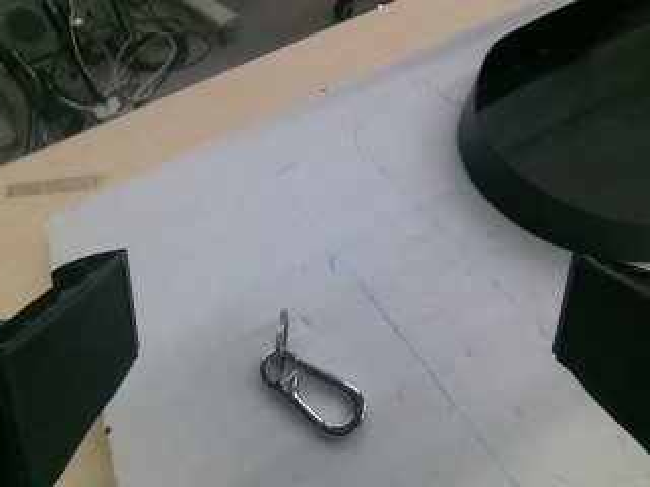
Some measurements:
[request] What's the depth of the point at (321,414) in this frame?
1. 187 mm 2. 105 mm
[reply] 1
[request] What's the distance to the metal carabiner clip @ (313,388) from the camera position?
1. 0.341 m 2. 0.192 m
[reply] 2
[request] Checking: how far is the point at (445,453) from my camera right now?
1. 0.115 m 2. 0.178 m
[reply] 2
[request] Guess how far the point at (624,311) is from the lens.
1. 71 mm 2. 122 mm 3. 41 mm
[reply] 1
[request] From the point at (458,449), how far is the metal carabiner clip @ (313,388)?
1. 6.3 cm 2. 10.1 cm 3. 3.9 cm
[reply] 1
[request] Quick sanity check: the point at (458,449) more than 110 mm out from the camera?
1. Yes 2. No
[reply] 1
